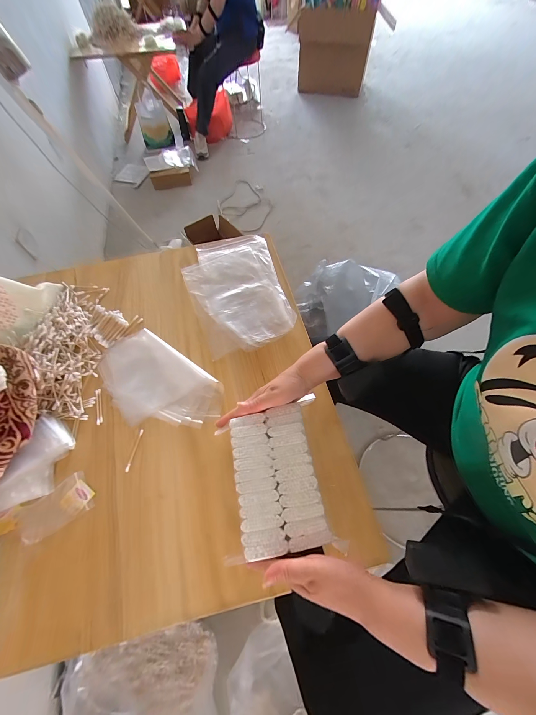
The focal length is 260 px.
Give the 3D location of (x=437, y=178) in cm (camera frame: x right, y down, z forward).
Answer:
(106.3, -112.3, 166.2)

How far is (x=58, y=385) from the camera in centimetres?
51.8

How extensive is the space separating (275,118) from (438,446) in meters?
2.636

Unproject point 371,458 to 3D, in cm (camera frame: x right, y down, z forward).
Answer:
(35.5, 34.9, 91.1)

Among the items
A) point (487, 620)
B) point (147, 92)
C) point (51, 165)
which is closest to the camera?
point (487, 620)

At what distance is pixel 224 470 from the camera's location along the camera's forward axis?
1.474 feet

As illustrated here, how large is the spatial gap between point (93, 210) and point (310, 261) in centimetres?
104.1

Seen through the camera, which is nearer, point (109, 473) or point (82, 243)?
point (109, 473)

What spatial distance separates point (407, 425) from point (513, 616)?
32.1cm

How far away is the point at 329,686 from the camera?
353 millimetres

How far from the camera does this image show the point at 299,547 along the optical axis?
339mm

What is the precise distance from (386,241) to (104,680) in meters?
1.975

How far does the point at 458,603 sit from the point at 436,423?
32.1 centimetres

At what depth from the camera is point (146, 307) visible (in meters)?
0.620

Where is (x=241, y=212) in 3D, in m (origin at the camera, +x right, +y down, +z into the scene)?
(-0.166, -0.894, 1.628)

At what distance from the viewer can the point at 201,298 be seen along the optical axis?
63.0 cm

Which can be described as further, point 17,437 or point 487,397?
point 17,437

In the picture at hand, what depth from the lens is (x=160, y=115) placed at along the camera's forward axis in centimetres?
159.7

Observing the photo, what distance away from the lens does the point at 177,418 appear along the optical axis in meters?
0.491

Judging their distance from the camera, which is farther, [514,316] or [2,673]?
[2,673]

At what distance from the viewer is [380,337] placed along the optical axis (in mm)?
388

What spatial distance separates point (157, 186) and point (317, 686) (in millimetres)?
2051

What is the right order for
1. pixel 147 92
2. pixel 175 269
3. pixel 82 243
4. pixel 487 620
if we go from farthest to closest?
pixel 147 92
pixel 82 243
pixel 175 269
pixel 487 620
